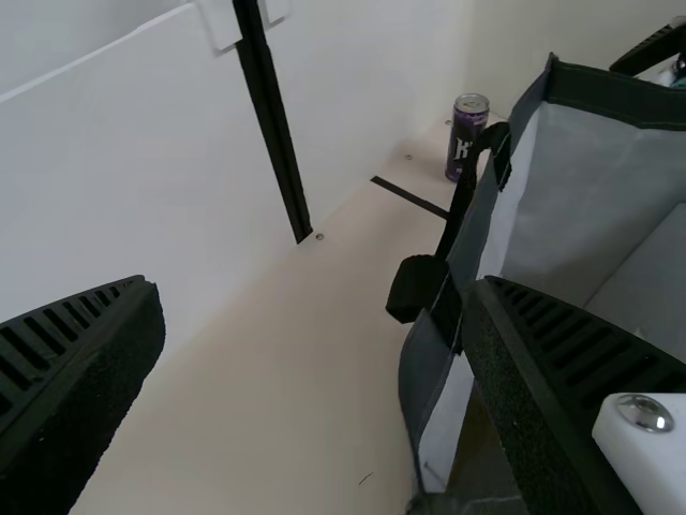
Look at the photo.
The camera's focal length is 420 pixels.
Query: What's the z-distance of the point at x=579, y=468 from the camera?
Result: About 6.2 cm
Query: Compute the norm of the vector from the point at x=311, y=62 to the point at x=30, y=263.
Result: About 39.3 cm
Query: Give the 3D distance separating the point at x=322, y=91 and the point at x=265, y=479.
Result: About 51.4 cm
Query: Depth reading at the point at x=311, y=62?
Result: About 54.1 cm
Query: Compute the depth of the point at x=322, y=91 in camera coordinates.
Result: About 58.4 cm
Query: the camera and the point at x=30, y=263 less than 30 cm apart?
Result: No
